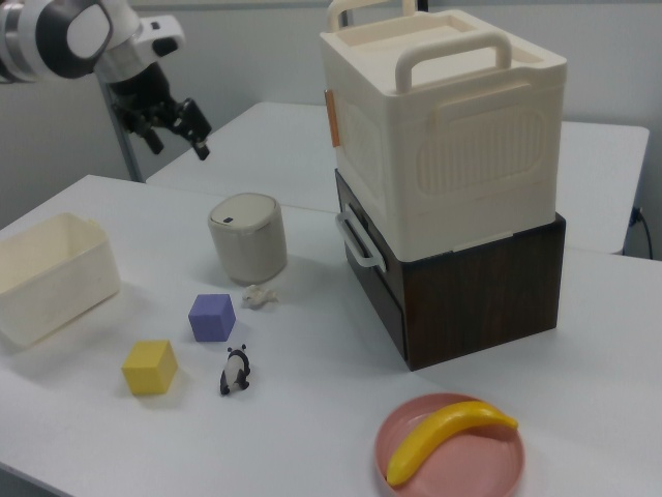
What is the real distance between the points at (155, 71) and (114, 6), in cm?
10.7
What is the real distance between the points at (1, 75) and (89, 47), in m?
0.116
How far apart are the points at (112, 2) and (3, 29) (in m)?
0.132
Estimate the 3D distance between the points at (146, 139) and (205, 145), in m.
0.102
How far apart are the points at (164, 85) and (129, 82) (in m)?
0.051
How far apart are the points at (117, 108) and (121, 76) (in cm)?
11.8
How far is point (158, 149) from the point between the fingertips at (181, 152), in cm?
4.3
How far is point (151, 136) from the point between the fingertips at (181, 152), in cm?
5.3
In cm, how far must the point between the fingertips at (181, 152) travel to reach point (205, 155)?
5.6
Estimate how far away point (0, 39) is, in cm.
70.7
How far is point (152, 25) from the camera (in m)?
0.838
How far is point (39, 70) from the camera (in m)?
0.717
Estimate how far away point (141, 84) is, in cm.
85.1
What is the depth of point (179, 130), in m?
0.915
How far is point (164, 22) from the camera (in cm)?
84.6
